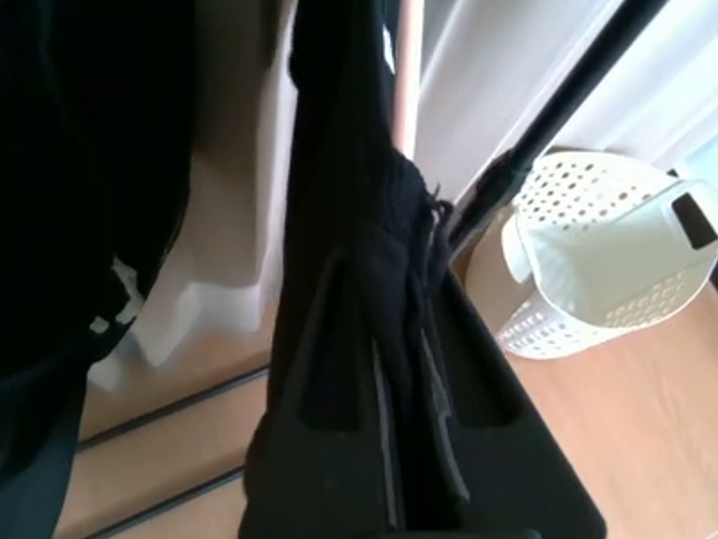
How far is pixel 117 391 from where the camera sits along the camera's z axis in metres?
1.12

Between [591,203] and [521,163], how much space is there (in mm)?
912

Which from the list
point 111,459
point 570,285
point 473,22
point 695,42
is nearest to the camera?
point 473,22

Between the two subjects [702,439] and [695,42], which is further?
[702,439]

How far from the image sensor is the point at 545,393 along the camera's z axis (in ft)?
4.29

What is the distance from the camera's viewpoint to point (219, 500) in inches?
42.17

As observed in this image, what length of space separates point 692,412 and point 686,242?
0.44 m

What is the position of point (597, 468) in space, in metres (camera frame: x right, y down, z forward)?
(0.511, 0.429, 1.253)

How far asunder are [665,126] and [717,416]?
0.70 meters

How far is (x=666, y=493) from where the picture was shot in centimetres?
126.0

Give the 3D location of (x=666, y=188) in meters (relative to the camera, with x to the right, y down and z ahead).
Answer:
(0.617, -0.162, 1.183)

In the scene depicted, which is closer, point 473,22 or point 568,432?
point 473,22

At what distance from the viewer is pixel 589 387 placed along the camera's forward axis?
1.34 metres

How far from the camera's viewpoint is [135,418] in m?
1.11

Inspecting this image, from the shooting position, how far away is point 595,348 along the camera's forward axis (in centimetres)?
138.7

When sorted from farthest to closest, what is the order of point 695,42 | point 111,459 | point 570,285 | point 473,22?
point 570,285 > point 111,459 > point 695,42 > point 473,22

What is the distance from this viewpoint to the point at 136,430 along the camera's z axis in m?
1.10

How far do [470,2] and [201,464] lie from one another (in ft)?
3.03

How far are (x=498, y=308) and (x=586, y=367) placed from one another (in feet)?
1.10

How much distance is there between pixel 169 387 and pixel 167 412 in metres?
0.05

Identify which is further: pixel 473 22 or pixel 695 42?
pixel 695 42

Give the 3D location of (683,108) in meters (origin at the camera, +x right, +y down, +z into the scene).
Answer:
(0.598, -0.298, 1.091)

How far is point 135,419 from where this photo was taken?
110.4 cm
